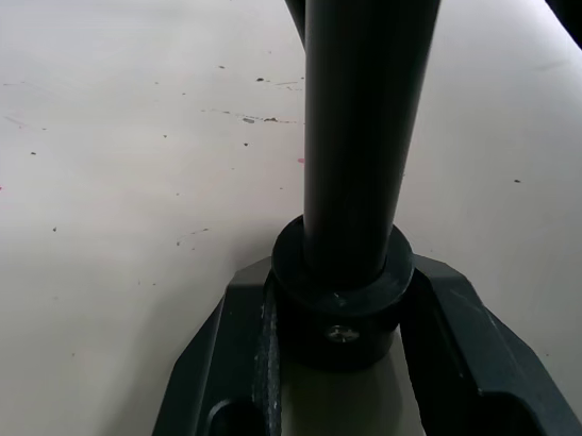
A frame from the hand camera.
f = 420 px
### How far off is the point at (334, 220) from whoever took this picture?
67mm

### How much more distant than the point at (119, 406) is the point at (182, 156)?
57mm

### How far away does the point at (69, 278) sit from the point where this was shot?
110mm

